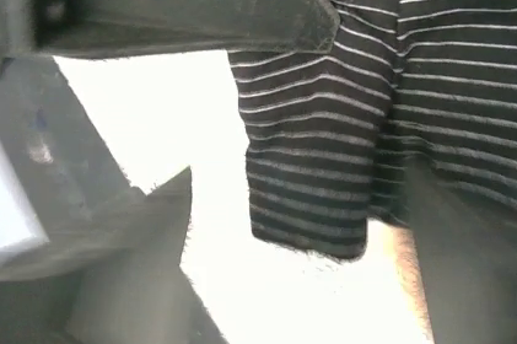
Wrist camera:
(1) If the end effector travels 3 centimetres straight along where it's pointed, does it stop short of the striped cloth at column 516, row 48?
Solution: No
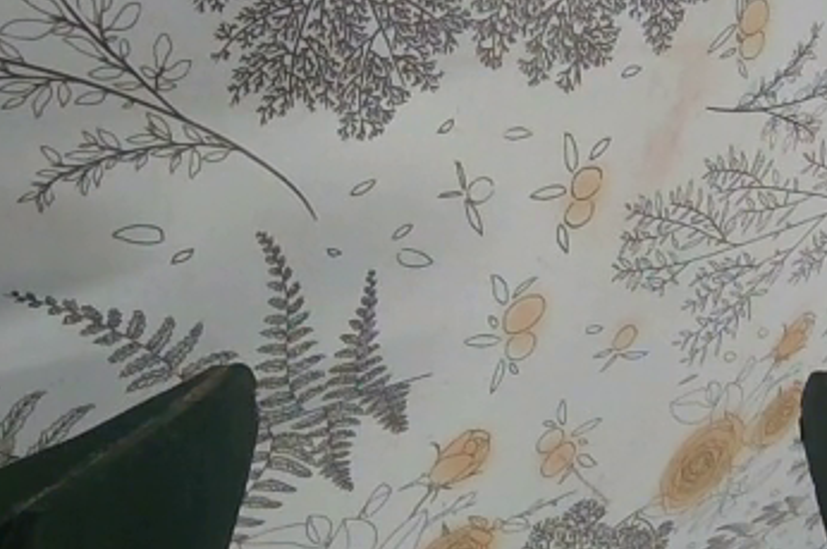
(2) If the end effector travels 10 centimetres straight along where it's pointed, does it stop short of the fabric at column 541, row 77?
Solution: No
